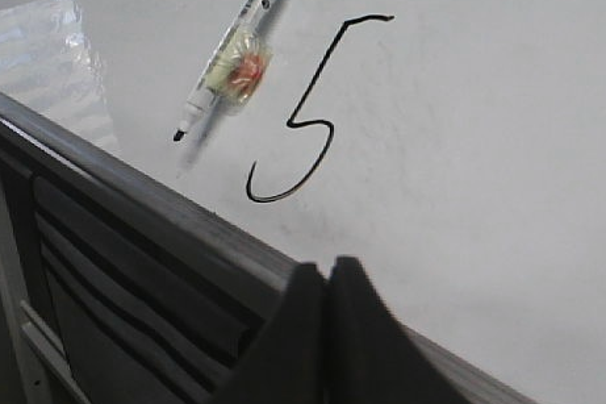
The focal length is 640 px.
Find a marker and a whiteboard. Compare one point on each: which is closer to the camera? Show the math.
Marker: at (234, 70), depth ≈ 42.1 cm
Whiteboard: at (529, 175), depth ≈ 29.3 cm
Depths: 29.3 < 42.1
Closer: whiteboard
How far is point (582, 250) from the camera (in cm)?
26.5
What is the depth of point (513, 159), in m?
0.300
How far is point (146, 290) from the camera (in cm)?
51.1
